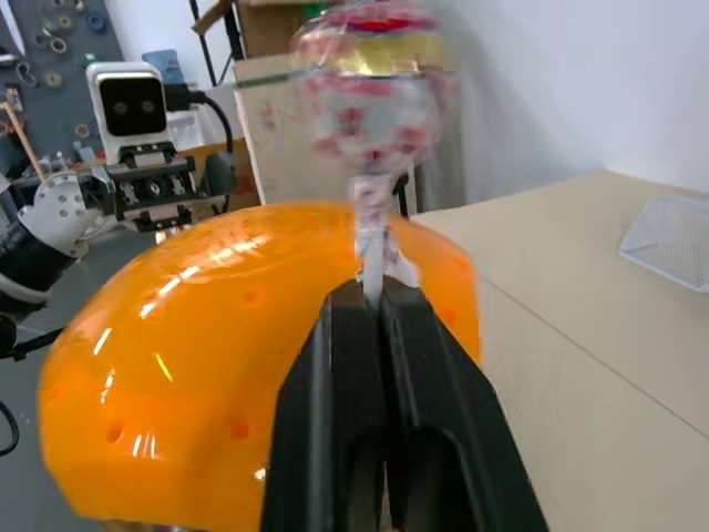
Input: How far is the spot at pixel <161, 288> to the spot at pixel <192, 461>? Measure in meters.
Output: 0.048m.
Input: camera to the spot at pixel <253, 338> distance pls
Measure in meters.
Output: 0.107m.
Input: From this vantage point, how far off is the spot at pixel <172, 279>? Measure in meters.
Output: 0.122m.
